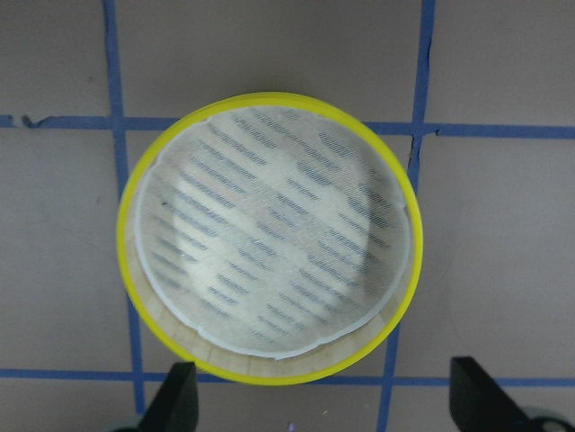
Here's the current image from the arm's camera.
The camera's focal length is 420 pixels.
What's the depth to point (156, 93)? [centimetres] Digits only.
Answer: 30.6
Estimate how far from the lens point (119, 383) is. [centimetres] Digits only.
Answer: 37.5
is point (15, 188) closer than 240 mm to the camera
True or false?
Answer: false
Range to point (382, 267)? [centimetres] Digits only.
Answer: 33.4
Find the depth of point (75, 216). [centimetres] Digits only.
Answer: 33.3
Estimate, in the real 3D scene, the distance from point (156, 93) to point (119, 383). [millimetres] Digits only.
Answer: 258
